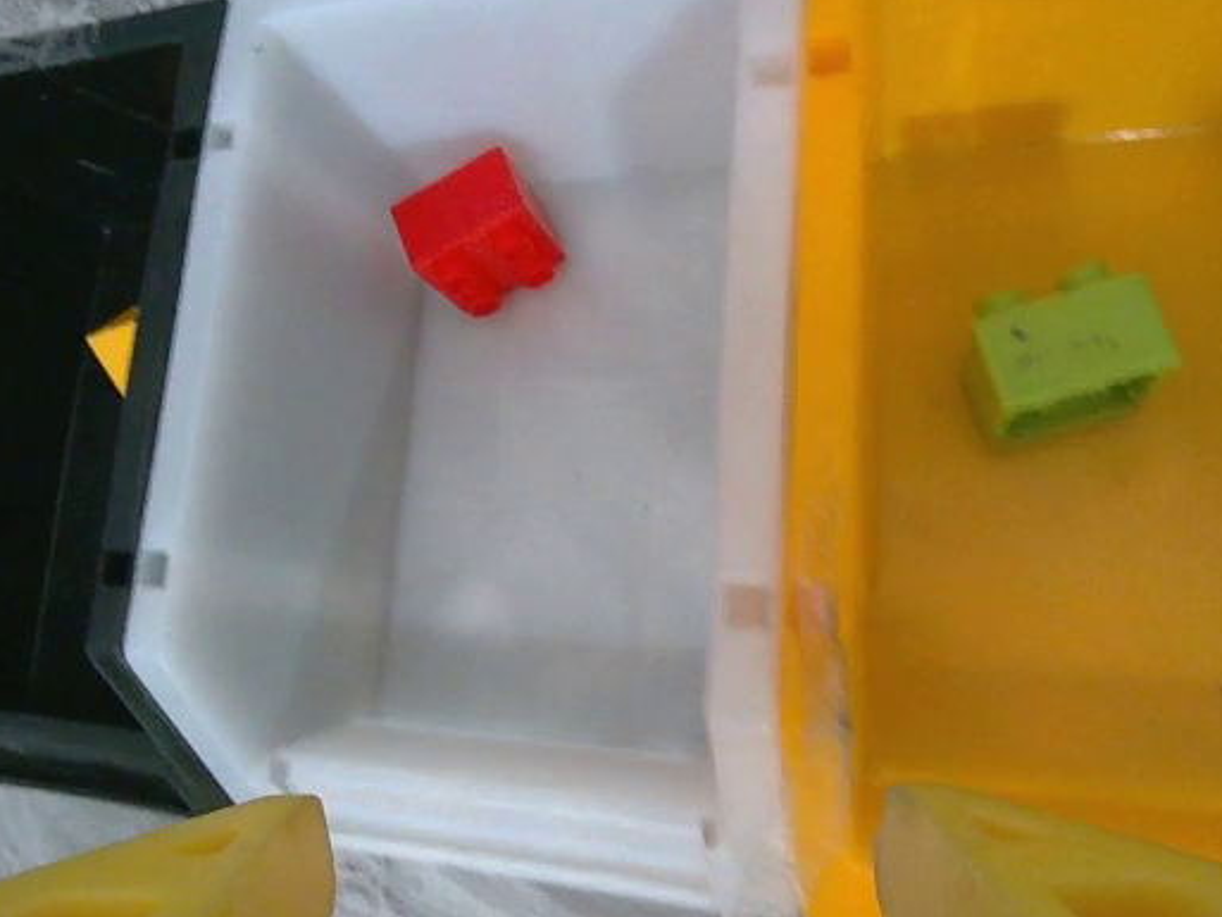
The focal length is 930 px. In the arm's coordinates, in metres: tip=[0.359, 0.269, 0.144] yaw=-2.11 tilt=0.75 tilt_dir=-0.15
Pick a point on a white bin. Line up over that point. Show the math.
White bin: at (522, 763)
Where the gripper would land: (726, 789)
Gap right in the picture ~ -0.053 m
Gap up in the picture ~ 0.002 m
Picture right, in the arm's axes = (cos(yaw), sin(yaw)) = (cos(-2.11), sin(-2.11)) = (-0.513, -0.858)
Picture up, in the arm's axes = (-sin(yaw), cos(yaw)) = (0.858, -0.513)
Move = gap right * picture right + gap up * picture up = -0.053 * (-0.513, -0.858) + 0.002 * (0.858, -0.513) = (0.029, 0.044) m
Goal = tip + move = (0.359, 0.269) + (0.029, 0.044) = (0.388, 0.313) m
Distance to move = sqrt(0.029**2 + 0.044**2) = 0.053 m
Lined up before the move (within 0.02 m)? 0.053 >= 0.02, so no
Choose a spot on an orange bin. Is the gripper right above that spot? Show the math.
Orange bin: at (1092, 651)
Where the gripper would land: (726, 789)
Gap right in the picture ~ 0.063 m
Gap up in the picture ~ 0.023 m
Picture right, in the arm's axes = (cos(yaw), sin(yaw)) = (cos(-2.11), sin(-2.11)) = (-0.513, -0.858)
Picture up, in the arm's axes = (-sin(yaw), cos(yaw)) = (0.858, -0.513)
Move = gap right * picture right + gap up * picture up = 0.063 * (-0.513, -0.858) + 0.023 * (0.858, -0.513) = (-0.013, -0.066) m
Goal = tip + move = (0.359, 0.269) + (-0.013, -0.066) = (0.346, 0.203) m
Distance to move = sqrt((-0.013)**2 + (-0.066)**2) = 0.067 m
Lined up (within 0.02 m)? 0.067 >= 0.02, so no
